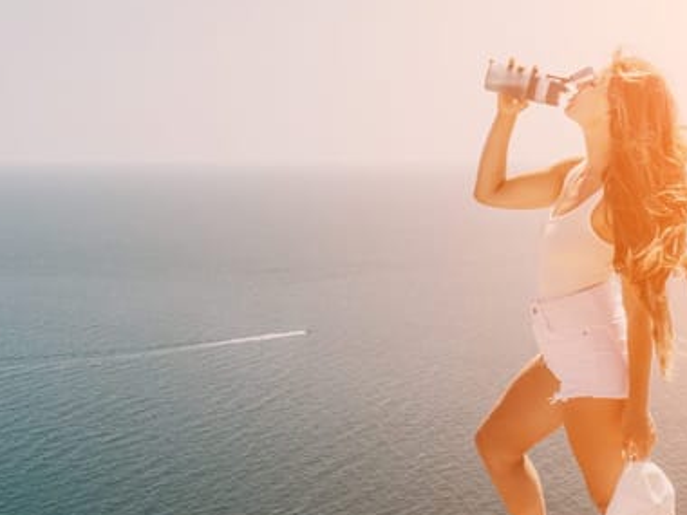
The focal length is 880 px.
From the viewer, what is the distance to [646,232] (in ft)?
10.1

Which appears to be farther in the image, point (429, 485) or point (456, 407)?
point (456, 407)

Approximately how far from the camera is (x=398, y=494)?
3912 centimetres

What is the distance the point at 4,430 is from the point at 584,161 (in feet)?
159

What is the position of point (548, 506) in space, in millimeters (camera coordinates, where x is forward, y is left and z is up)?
(38333, -8961, -10869)

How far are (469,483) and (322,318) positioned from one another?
3733cm

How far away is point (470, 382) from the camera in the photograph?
189 ft

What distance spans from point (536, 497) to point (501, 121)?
1.51 metres

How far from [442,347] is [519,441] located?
63.8m

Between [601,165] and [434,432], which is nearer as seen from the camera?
[601,165]

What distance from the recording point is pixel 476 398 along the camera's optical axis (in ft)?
177

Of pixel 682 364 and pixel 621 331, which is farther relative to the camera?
pixel 682 364

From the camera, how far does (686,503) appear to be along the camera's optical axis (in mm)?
38856

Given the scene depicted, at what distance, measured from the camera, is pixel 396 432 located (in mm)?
47332

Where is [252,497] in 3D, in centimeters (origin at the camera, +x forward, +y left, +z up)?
(3869, 401, -1059)

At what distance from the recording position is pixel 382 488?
3971cm

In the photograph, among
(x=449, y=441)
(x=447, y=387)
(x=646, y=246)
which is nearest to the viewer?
(x=646, y=246)

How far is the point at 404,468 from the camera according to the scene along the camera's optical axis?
42.2m

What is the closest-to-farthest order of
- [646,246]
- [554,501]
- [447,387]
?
[646,246] < [554,501] < [447,387]

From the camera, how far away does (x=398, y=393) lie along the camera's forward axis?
5480cm

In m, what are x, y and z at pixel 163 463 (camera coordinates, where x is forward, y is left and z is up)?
(42.42, 8.68, -9.95)

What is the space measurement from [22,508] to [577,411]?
3890 cm

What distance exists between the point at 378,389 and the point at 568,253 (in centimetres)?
5291
